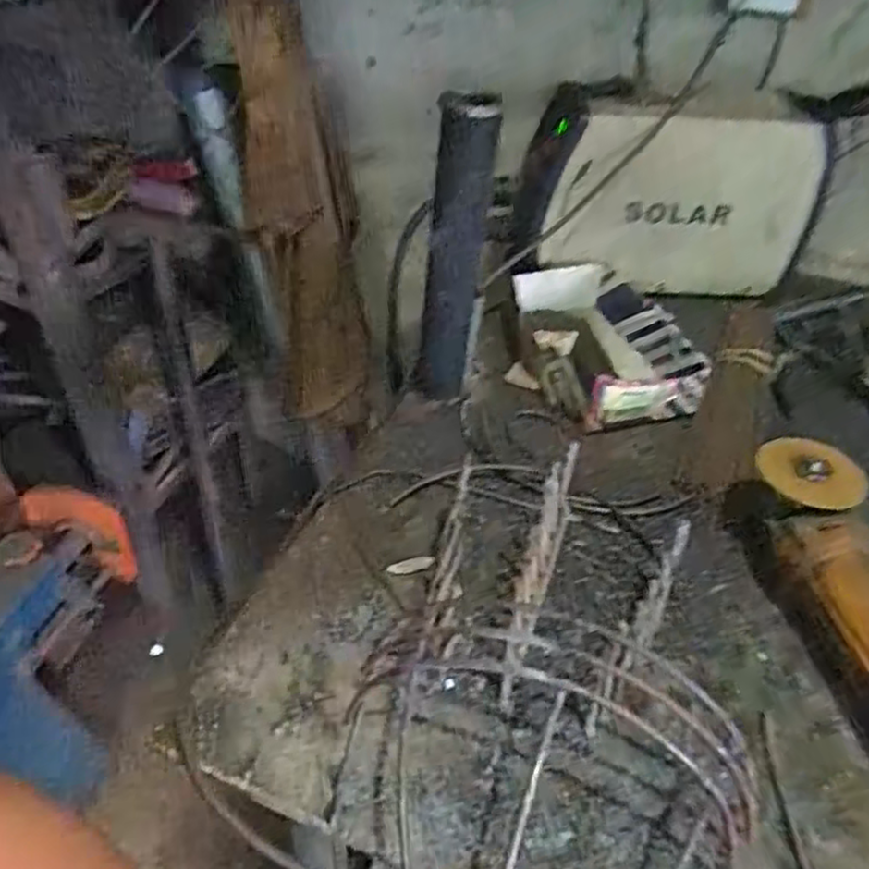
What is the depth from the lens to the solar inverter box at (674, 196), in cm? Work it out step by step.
Edge pixels: (516, 184), (819, 197)
Actual size parallel to the image plane ≈ 37.3 cm
Size in pixels = √((819 - 516)² + (197 - 184)²) = 303 px
Focal length ≈ 710 px
Distance = focal length × actual size / size in pixels = 710 × 37.3 / 303 = 87.4 cm
